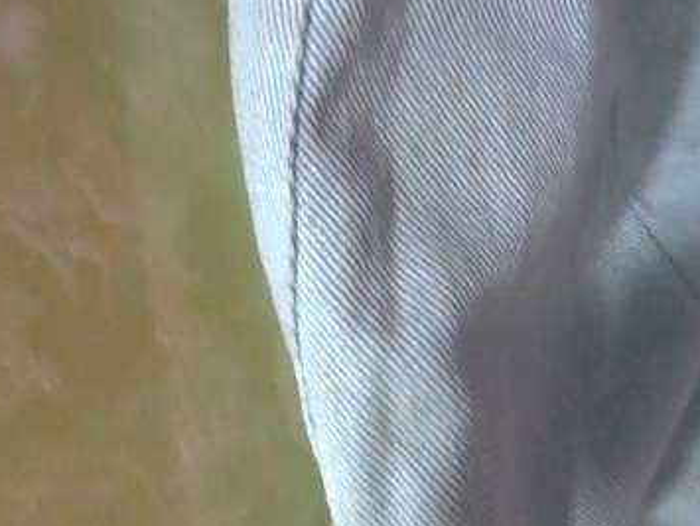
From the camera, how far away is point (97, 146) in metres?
0.14

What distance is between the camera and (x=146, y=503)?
0.15 metres

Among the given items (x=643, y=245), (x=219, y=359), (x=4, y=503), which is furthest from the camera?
(x=643, y=245)

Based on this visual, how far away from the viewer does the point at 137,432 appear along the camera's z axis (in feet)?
0.48

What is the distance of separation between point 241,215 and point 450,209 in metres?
0.04

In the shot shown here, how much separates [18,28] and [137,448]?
0.255ft

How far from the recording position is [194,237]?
0.507ft

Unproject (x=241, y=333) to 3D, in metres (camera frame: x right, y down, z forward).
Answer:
(-0.023, 0.015, 0.162)

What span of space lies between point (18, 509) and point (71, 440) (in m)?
0.01

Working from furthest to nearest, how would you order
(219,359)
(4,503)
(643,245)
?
(643,245) → (219,359) → (4,503)

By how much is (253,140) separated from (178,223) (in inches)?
0.96

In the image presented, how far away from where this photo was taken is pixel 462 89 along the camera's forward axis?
0.15m

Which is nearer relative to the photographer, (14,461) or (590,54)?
(14,461)

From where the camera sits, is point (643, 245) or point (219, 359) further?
point (643, 245)

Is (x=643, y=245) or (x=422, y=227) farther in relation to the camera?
(x=643, y=245)

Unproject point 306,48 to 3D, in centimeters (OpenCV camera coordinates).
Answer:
(-0.7, -3.6, 13.4)

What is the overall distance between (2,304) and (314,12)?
2.83 inches

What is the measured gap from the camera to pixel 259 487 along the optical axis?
16.5 cm

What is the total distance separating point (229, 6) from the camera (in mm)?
146

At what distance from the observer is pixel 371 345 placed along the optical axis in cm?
14.0

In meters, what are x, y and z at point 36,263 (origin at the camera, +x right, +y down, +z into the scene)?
(-0.054, 0.000, 0.132)

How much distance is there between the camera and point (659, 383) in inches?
7.77

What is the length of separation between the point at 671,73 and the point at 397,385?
134 mm
